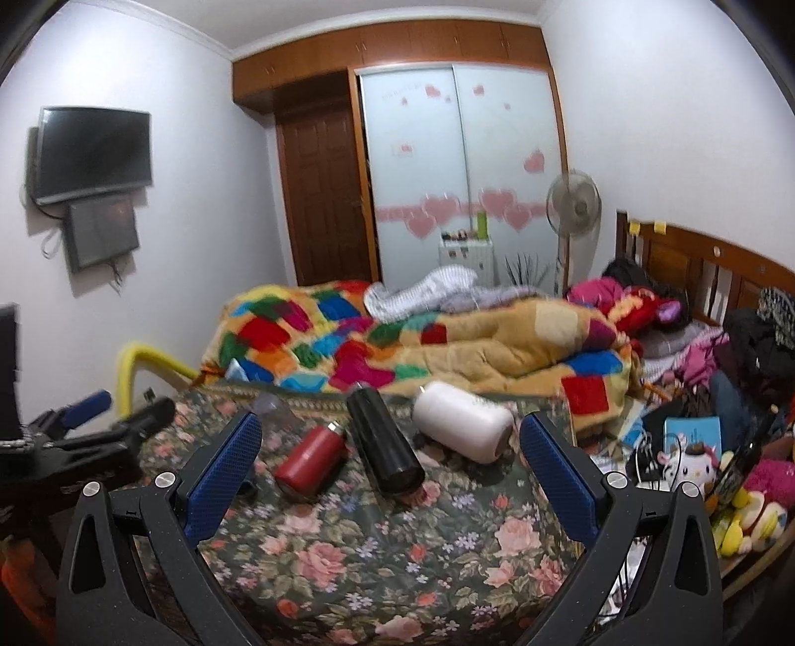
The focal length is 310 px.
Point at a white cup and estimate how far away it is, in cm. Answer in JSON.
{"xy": [464, 427], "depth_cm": 37.8}
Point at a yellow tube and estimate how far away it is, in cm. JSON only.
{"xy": [126, 374], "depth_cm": 100.1}
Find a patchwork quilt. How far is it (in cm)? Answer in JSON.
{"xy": [397, 337], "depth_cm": 93.7}
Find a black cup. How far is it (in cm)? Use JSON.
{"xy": [385, 450], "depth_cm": 36.9}
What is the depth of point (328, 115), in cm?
236.0
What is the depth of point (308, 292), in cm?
127.8
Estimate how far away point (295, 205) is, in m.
2.74
